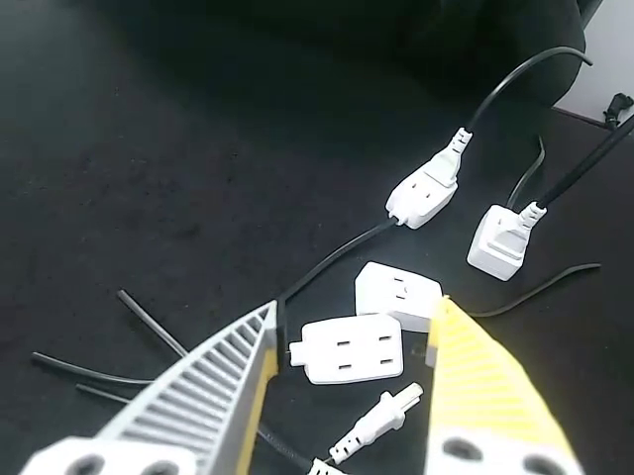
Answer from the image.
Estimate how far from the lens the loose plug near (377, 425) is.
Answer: About 0.210 m.
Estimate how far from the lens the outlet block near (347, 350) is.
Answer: About 0.224 m.
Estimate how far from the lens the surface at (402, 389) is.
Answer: About 0.240 m.
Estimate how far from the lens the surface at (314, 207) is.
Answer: About 0.305 m.
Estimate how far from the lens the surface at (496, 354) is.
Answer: About 0.102 m.
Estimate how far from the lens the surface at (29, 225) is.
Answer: About 0.262 m.
